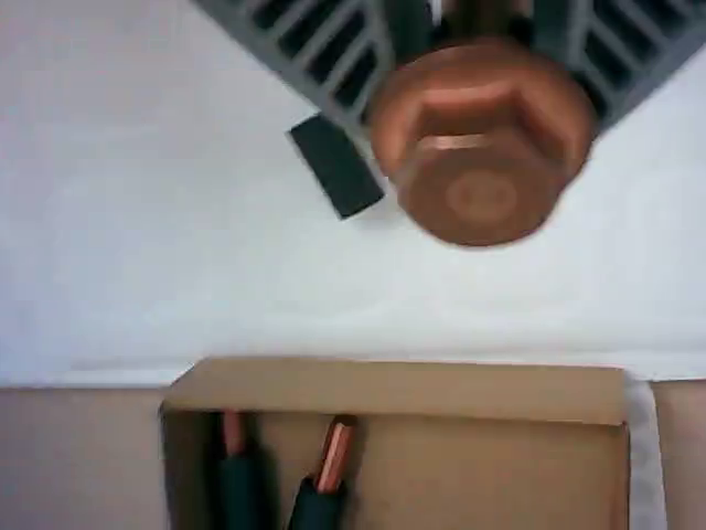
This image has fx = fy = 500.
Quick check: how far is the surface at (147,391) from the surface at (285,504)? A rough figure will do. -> It's about 5 in.
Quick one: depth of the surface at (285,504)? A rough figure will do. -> 13 in, roughly.
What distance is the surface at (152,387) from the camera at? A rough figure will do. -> I'd estimate 13 in.
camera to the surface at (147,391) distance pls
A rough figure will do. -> Roughly 13 in from the viewpoint.
